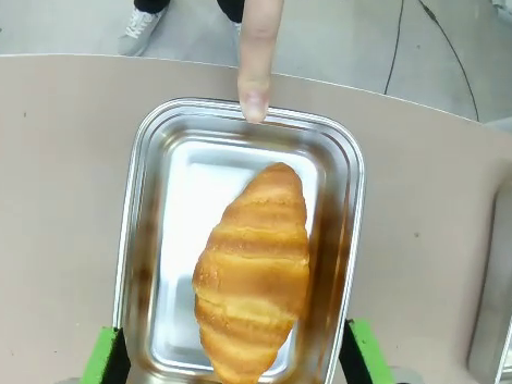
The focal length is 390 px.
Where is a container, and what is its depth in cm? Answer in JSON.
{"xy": [143, 164], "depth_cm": 21.1}
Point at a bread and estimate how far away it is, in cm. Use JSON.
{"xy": [254, 274], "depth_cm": 21.7}
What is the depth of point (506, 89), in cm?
112.9
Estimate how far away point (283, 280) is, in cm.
21.7
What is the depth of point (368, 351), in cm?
11.0
